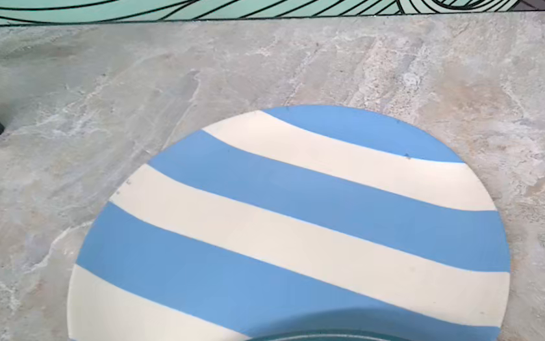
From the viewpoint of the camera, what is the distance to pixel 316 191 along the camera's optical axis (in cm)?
24.6

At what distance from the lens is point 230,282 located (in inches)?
8.33

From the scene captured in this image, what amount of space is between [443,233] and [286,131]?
0.117 metres

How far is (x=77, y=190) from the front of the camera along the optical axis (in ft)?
0.919

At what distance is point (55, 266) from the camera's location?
0.242m

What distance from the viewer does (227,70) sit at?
0.353 metres

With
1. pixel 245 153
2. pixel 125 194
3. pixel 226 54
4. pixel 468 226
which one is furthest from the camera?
pixel 226 54

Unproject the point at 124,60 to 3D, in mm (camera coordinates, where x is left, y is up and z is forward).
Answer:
(101, 72, 376)

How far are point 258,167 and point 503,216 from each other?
141 mm

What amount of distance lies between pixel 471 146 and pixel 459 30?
0.142 m

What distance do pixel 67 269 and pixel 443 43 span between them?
294 millimetres

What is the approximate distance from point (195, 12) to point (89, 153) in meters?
0.198

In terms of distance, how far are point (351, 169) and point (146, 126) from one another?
138mm

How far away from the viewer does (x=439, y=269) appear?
0.637ft

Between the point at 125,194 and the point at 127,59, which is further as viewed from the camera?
the point at 127,59

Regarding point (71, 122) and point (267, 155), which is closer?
point (267, 155)

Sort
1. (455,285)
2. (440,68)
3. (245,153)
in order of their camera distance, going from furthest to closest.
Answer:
1. (440,68)
2. (245,153)
3. (455,285)

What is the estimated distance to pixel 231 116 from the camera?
1.025 feet

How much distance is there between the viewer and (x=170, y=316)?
204mm

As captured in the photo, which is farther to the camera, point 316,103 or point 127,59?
point 127,59

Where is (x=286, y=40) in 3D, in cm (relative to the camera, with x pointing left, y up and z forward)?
(-1.6, 9.6, 37.6)

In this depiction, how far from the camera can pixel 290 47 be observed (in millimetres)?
367

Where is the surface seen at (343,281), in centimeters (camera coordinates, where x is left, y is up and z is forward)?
(-3.4, -4.9, 20.1)
